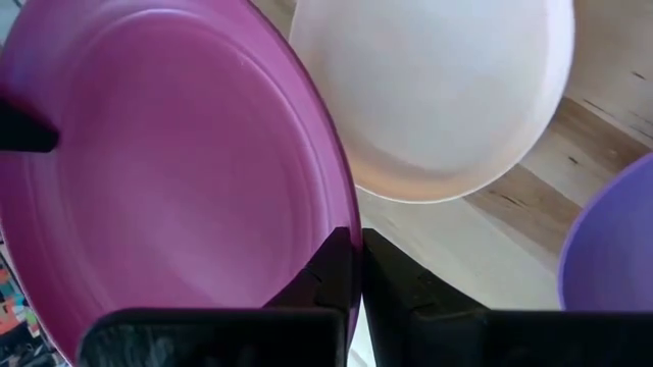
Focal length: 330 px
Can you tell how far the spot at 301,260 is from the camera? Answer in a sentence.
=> The camera is separated from the spot at 301,260 by 0.129 m.
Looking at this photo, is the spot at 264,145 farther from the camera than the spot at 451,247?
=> No.
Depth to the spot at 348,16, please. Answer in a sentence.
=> The spot at 348,16 lies at roughly 0.244 m from the camera.
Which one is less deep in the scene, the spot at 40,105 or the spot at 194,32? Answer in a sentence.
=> Of the spot at 40,105 and the spot at 194,32, nearest the camera position is the spot at 194,32.
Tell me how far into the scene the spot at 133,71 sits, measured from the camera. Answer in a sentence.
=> From the look of it, the spot at 133,71 is 0.142 m from the camera.
